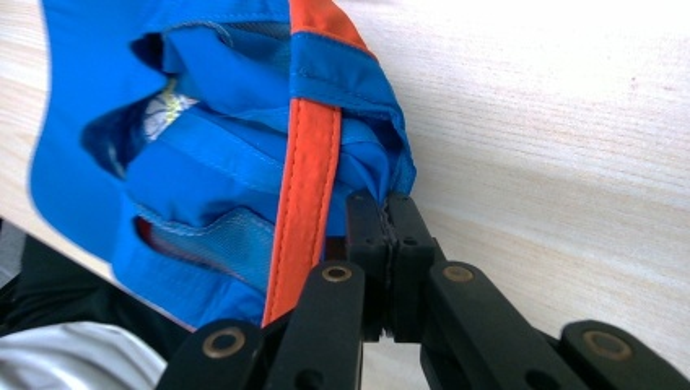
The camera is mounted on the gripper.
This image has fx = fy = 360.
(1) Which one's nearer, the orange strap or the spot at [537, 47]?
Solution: The orange strap.
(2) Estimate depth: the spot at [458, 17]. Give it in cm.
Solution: About 14 centimetres.
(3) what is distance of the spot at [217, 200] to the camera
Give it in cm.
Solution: About 14 centimetres.
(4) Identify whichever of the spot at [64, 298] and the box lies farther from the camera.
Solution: Not in view.
